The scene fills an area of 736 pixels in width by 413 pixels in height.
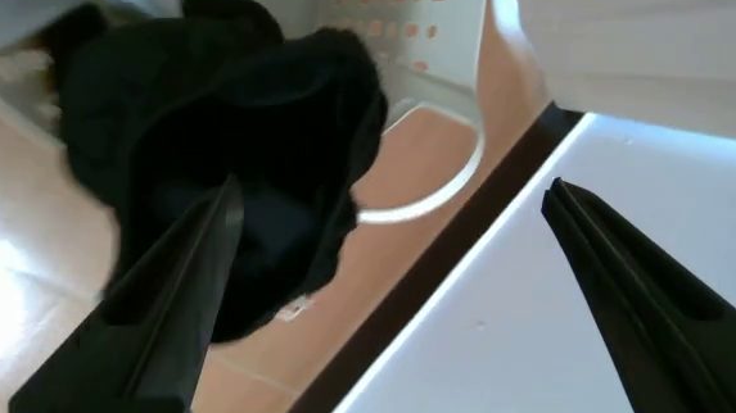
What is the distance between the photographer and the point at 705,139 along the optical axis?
65.6 cm

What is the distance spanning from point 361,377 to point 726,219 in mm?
653

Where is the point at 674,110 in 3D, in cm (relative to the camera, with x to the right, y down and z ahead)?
(51.3, -16.0, 70.0)

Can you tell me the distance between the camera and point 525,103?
86.9cm

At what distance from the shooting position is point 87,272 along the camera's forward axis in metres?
0.604

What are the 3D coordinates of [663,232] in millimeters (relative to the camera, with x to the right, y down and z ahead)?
(437, 39, 617)

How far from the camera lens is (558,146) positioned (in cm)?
83.6

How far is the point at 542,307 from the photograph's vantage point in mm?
675

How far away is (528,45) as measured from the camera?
0.834 metres

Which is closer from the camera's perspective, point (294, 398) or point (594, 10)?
point (594, 10)

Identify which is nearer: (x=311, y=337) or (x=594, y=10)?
(x=594, y=10)

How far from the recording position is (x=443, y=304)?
80.2cm

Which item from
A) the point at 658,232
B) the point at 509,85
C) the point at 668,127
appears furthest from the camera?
the point at 509,85

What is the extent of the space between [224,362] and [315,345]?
0.176 metres

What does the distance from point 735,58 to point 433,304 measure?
59.2 cm

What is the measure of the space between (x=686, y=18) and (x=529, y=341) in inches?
20.32

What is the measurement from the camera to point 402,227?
81.1cm

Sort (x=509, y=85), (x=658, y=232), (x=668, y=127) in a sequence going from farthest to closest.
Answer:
(x=509, y=85)
(x=668, y=127)
(x=658, y=232)

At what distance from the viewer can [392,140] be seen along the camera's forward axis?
74.7 centimetres

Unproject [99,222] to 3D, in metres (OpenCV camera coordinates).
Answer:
(-0.381, 0.023, 0.589)

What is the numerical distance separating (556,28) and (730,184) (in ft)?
1.264

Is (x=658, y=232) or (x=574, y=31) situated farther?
(x=574, y=31)

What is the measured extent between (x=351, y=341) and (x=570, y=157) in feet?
1.869
